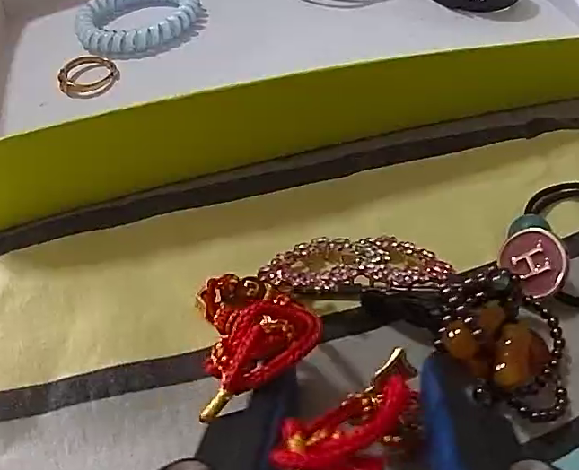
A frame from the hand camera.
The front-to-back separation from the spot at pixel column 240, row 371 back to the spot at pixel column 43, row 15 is 12 cm.
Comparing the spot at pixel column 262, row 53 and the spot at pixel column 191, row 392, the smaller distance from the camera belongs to the spot at pixel column 191, row 392.
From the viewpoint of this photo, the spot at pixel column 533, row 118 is 19 cm away.
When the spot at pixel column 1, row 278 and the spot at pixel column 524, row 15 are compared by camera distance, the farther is the spot at pixel column 524, row 15.
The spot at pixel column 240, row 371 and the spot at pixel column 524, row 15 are 22 cm apart.
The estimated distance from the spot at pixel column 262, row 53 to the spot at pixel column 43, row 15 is 12 cm.
